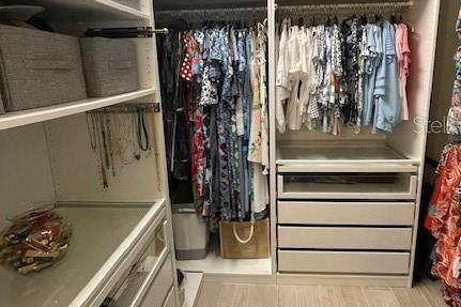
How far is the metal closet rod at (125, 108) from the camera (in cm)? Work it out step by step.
Opposite edges: (99, 109), (160, 107)
Physical size ~ 27.3 cm
Size in the image = sqrt((160 - 99)**2 + (109 - 107)**2) = 61 px
Focal length ~ 290 px
Distance = focal length * physical size / size in the image = 290 * 27.3 / 61 = 129.8 cm
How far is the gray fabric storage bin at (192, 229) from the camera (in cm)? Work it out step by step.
Opposite edges: (189, 205), (193, 260)
Physical size ~ 38.7 cm
Size in the image = sqrt((193 - 189)**2 + (260 - 205)**2) = 55 px
Distance = focal length * physical size / size in the image = 290 * 38.7 / 55 = 204.1 cm
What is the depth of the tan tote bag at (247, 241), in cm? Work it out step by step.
Opposite edges: (219, 239), (269, 239)
Physical size ~ 35.6 cm
Size in the image = 269 - 219 = 50 px
Distance = focal length * physical size / size in the image = 290 * 35.6 / 50 = 206.5 cm
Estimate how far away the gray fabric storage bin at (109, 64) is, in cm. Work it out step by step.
Opposite edges: (108, 38), (108, 96)
Physical size ~ 20.2 cm
Size in the image = 96 - 38 = 58 px
Distance = focal length * physical size / size in the image = 290 * 20.2 / 58 = 101.0 cm
